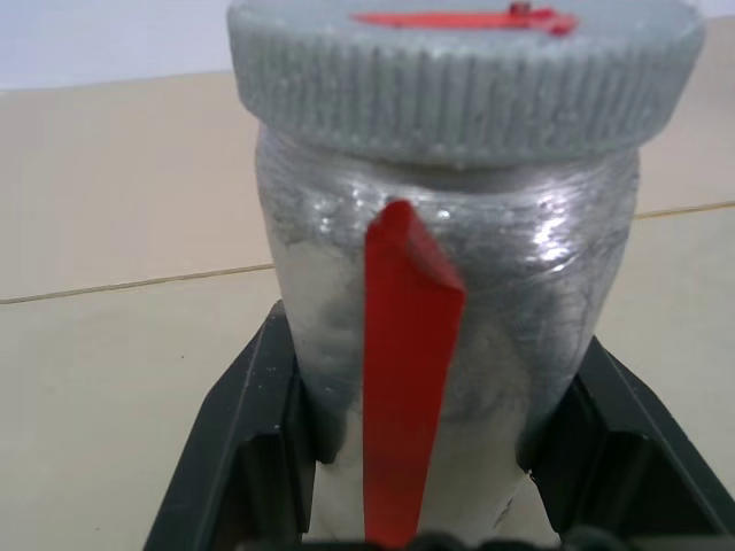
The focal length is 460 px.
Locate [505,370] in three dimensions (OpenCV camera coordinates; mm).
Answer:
(17, 12, 56)

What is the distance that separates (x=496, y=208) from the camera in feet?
0.169

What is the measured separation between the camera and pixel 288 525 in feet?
0.220

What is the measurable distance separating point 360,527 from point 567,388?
1.71 inches

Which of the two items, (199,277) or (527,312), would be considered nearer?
(527,312)

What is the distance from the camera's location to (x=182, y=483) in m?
0.055

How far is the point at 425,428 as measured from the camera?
58mm

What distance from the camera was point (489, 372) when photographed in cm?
5.6

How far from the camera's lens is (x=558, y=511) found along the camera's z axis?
6.8 centimetres

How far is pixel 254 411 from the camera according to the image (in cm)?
6.0

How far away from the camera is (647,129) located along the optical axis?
5.1 cm

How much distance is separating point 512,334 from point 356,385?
2.1cm

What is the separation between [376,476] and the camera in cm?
6.5

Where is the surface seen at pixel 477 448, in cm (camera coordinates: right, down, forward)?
(1.5, 2.4, 6.3)

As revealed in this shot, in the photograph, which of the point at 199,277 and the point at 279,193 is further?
the point at 199,277

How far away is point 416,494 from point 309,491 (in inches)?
0.67

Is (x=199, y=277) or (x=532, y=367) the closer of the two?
(x=532, y=367)

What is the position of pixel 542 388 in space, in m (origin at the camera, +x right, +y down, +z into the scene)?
(0.023, 0.015, 0.060)

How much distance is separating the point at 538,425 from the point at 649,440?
1.4 cm

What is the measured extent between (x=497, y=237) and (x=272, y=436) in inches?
1.48

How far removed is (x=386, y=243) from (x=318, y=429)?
3.4 centimetres
